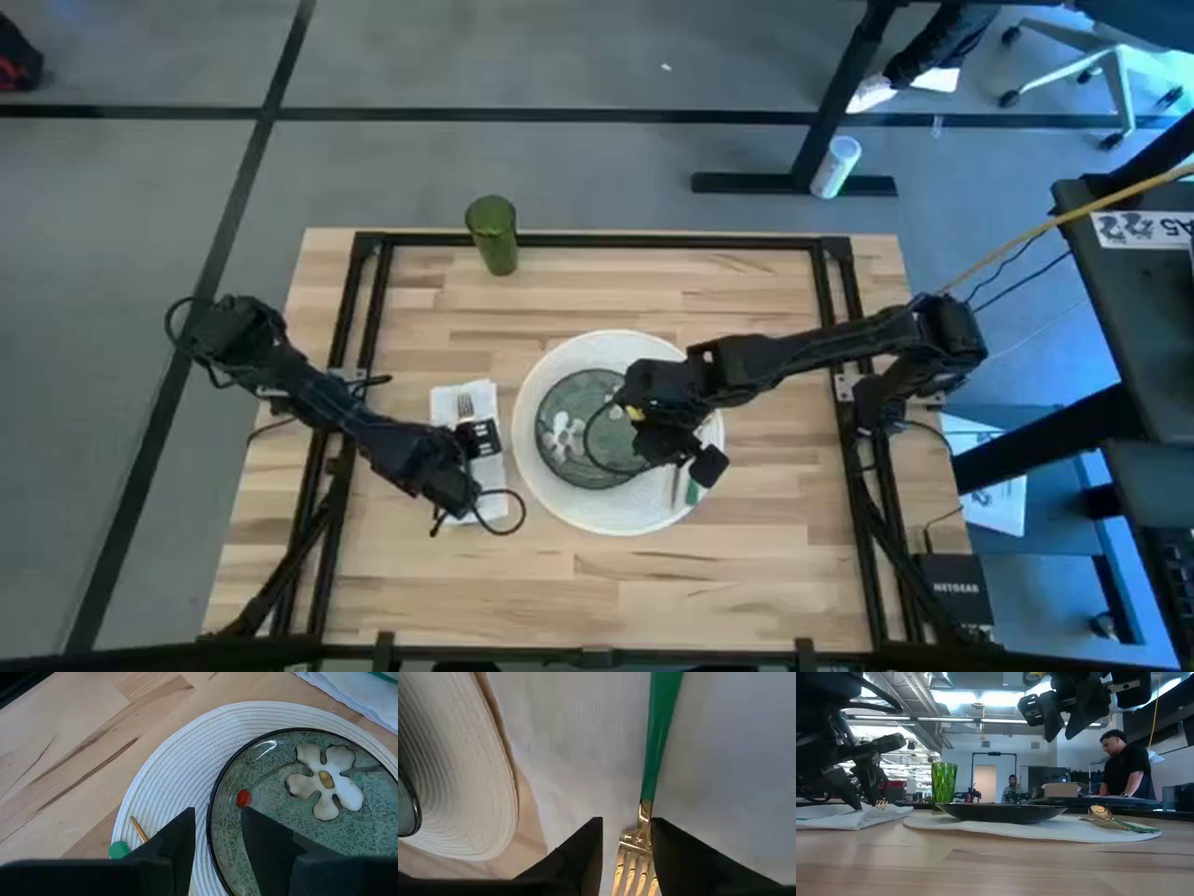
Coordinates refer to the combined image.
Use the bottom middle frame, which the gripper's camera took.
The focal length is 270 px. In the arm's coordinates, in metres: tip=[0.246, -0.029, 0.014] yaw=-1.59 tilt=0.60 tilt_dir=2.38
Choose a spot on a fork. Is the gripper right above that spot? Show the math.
Fork: pixel (656, 740)
Where the gripper would land: (637, 812)
Error right in the picture ≈ 0.002 m
Error up in the picture ≈ 0.038 m
Picture right, in the arm's axes = (cos(yaw), sin(yaw)) = (cos(-1.59), sin(-1.59)) = (-0.019, -1.000)
Picture up, in the arm's axes = (-sin(yaw), cos(yaw)) = (1.000, -0.019)
Move = error right × picture right + error up × picture up = 0.002 × (-0.019, -1.000) + 0.038 × (1.000, -0.019) = (0.038, -0.003) m
Target = tip + move = (0.246, -0.029) + (0.038, -0.003) = (0.284, -0.032) m
Distance to move = √(0.038² + (-0.003)²) = 0.038 m
Lined up (within 0.02 m)? 0.038 ≥ 0.02, so no
